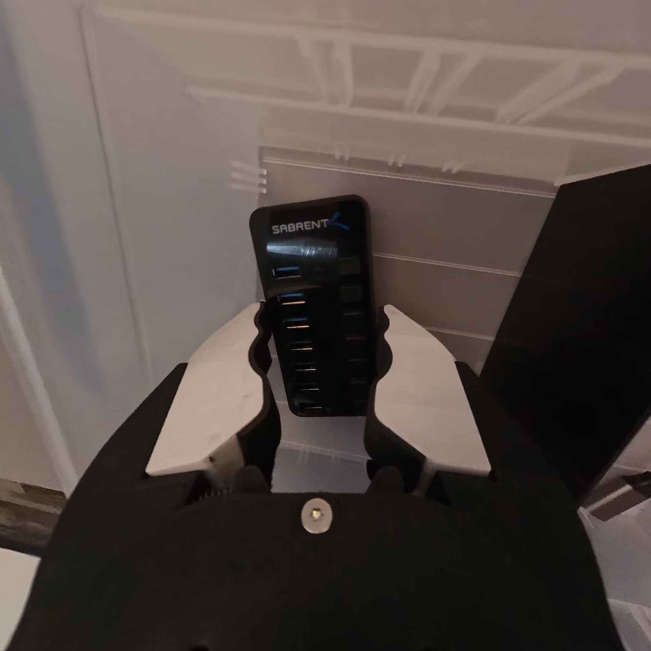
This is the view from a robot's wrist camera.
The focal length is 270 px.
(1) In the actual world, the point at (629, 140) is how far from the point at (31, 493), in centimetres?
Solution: The point at (629, 140) and the point at (31, 493) are 272.2 cm apart.
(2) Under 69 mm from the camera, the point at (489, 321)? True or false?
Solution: false
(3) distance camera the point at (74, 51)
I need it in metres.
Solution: The camera sees the point at (74, 51) at a depth of 0.117 m.
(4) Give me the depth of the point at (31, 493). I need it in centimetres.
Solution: Relative to the camera, the point at (31, 493) sits at a depth of 167.9 cm.
